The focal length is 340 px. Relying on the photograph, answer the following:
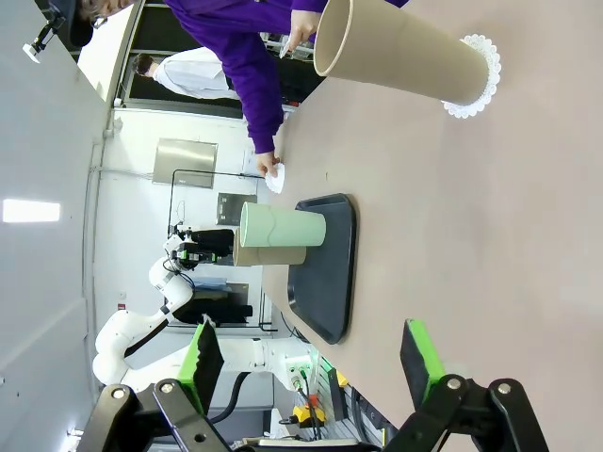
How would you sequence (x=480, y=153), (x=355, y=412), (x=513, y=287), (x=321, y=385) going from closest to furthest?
(x=513, y=287)
(x=480, y=153)
(x=355, y=412)
(x=321, y=385)

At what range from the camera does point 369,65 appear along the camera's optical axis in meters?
0.25

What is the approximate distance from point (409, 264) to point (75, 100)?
3.73 metres

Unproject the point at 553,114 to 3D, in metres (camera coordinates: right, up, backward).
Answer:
(0.197, 0.097, -0.211)

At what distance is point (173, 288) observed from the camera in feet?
3.73

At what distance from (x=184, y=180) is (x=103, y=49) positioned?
2.19 meters

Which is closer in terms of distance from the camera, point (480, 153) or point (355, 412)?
point (480, 153)

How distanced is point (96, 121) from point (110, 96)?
510mm

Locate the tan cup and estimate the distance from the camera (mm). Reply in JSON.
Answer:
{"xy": [405, 52], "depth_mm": 242}

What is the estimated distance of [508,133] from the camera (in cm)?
26.1

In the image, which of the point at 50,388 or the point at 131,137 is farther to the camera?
the point at 131,137

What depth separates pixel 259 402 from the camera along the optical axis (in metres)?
4.38

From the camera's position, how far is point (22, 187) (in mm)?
2010

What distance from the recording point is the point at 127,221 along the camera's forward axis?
12.845 feet

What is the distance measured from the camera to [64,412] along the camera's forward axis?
8.322 ft

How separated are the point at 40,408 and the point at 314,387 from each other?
2817 millimetres

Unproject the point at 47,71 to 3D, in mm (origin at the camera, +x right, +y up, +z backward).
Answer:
(-2192, 1388, -2053)

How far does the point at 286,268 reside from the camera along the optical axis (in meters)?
0.93
